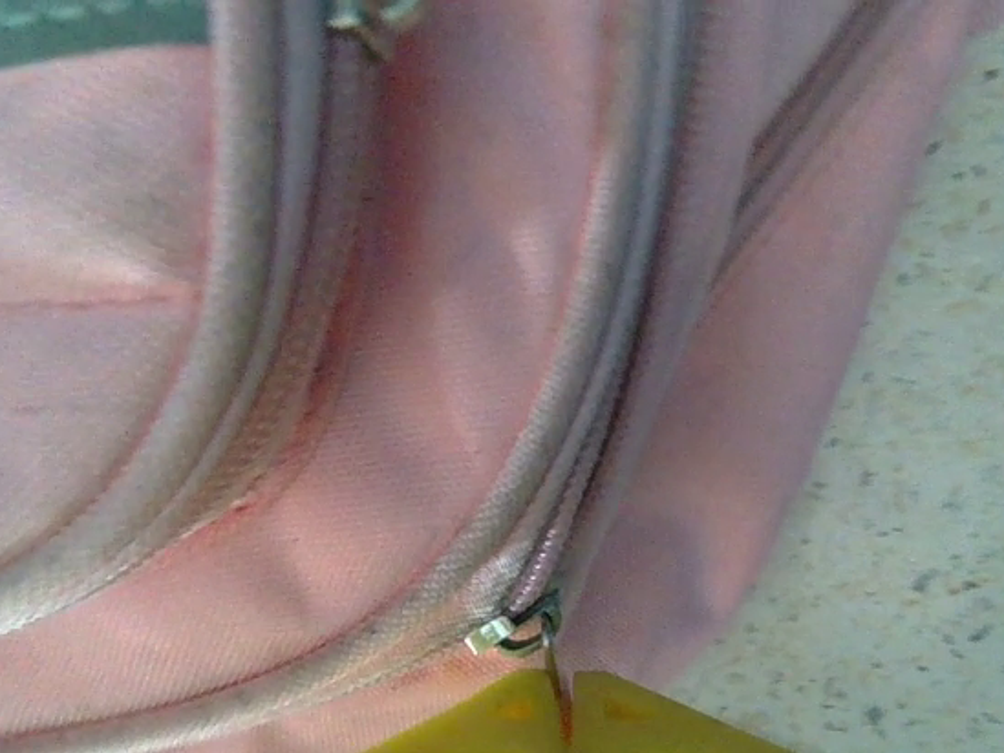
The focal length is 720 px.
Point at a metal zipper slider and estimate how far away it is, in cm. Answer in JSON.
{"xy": [379, 35], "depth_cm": 13.5}
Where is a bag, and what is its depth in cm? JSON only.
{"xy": [390, 342], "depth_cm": 14.4}
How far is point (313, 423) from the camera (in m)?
0.15
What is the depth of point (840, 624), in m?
0.15
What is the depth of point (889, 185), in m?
0.14
